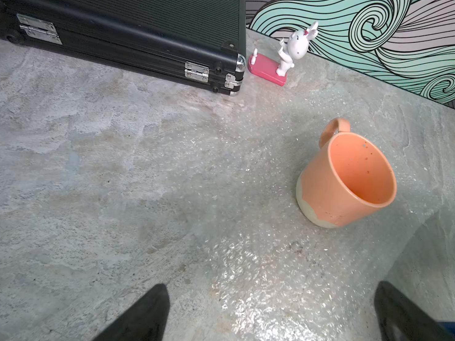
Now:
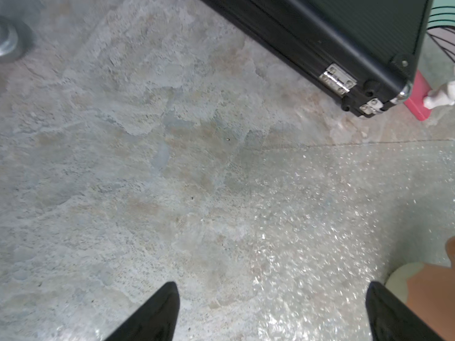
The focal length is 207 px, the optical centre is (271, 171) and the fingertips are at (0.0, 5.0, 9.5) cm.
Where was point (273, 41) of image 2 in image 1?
[140, 63]
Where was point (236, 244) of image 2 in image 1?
[157, 202]
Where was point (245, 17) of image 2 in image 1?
[115, 56]
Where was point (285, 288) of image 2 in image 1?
[212, 220]
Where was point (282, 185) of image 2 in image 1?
[184, 152]
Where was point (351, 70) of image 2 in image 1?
[199, 61]
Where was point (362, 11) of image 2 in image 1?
[191, 26]
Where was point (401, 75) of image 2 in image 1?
[232, 52]
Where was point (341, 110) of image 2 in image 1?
[215, 94]
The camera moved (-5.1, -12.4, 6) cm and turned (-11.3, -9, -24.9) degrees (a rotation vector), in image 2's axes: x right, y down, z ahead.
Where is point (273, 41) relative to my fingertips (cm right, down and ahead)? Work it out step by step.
Match in image 1: (140, 63)
Lens distortion: small
Without the rotation = (140, 63) rotated by (11.3, 9, 24.9) degrees = (234, -29)
Parallax in y = -29 − 41 = -70 px
Pixels from centre = -29 − 171 = -200 px
Depth = (focal length × move down − pixels from centre × move ahead) / parallax = (207 × (-12.4) − (-200) × 6) / (-70) = (-2566.8 − (-1200)) / (-70) = -1366.8 / (-70) = 19.5 cm
Right of the camera ≈ 0.2 cm
Down from the camera ≈ -11.4 cm
From the fingertips = (right, down, depth) − fingertips = (0.2, -11.4, 19.5) − (0.0, 5.0, 9.5) = (0.2, -16.4, 10.0) cm
If I closed now, would that point be between the fingertips? no
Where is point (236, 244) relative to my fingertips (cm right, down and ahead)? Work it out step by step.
Match in image 1: (157, 202)
Lens distortion: small
Without the rotation = (157, 202) rotated by (11.3, 9, 24.9) degrees = (201, 120)
Parallax in y = 120 − 244 = -124 px
Pixels from centre = 120 − 171 = -51 px
Depth = (focal length × move down − pixels from centre × move ahead) / parallax = (207 × (-12.4) − (-51) × 6) / (-124) = (-2566.8 − (-306)) / (-124) = -2260.8 / (-124) = 18.2 cm
Right of the camera ≈ -3.1 cm
Down from the camera ≈ 6.0 cm
From the fingertips = (right, down, depth) − fingertips = (-3.1, 6.0, 18.2) − (0.0, 5.0, 9.5) = (-3.1, 1.0, 8.7) cm
If I closed now, would that point be between the fingertips? no
